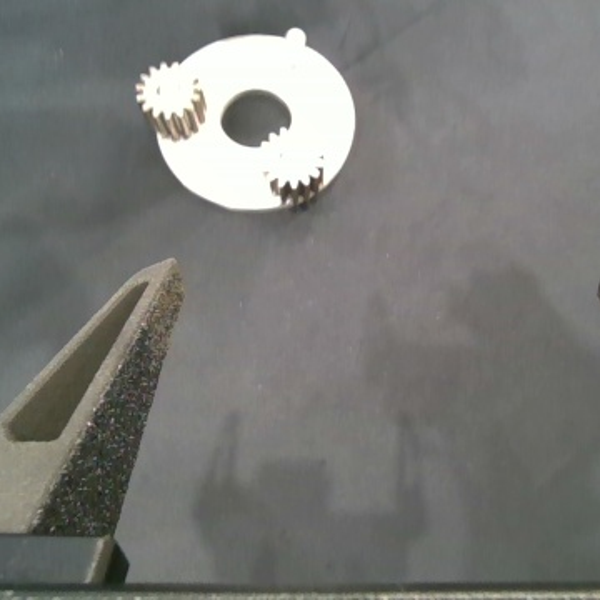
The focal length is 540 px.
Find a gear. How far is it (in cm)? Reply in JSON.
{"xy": [172, 102], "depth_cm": 35.0}
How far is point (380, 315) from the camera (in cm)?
35.2
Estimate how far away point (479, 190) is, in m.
0.380
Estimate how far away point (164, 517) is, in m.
0.313
